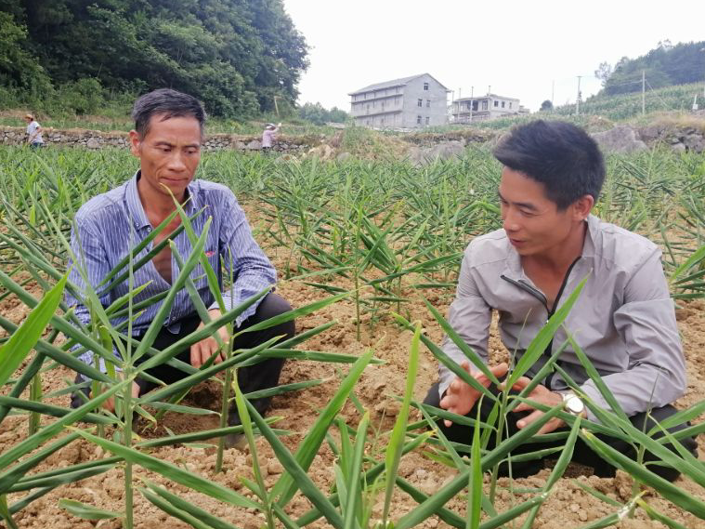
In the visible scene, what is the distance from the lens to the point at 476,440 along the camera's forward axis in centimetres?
32

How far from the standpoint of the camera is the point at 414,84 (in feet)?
136

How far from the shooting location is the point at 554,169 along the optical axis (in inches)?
50.8

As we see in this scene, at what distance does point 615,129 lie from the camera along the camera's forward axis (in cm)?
1018

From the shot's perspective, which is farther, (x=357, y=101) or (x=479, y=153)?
(x=357, y=101)

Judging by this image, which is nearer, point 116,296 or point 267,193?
point 116,296

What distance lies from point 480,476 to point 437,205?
84.2 inches

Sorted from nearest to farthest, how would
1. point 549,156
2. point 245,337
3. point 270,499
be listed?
point 270,499 < point 549,156 < point 245,337

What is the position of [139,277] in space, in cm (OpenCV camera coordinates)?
(-55, 3, 161)

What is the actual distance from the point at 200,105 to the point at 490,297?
1.04 m

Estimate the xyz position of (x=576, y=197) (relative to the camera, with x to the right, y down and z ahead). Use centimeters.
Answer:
(49, -15, 132)

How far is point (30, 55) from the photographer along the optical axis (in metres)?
19.9

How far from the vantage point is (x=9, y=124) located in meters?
14.9

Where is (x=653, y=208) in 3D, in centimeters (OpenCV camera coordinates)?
(165, -31, 327)

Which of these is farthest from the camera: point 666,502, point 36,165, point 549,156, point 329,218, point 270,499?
point 36,165

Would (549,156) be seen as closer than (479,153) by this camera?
Yes

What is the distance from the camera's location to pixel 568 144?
4.30 feet

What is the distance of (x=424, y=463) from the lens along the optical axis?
48.6 inches

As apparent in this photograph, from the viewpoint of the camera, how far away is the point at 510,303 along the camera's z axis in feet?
4.62

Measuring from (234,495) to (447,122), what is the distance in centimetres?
4507

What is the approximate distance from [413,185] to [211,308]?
1807mm

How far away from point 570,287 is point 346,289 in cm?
95

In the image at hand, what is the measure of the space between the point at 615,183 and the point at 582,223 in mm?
1992
